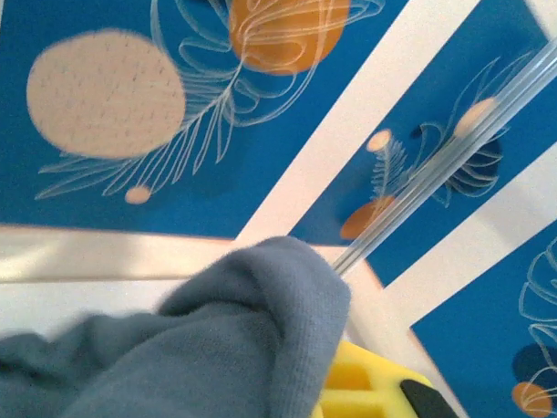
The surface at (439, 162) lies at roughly 82.1 centimeters from the camera.
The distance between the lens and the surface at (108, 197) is 52.0 centimeters.
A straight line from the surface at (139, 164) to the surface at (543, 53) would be 77.2 centimeters long.
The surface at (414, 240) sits 88.0 centimeters from the camera.
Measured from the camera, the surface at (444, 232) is 82.7 centimeters away.
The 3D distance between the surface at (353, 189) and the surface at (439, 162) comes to 22.4 centimeters.
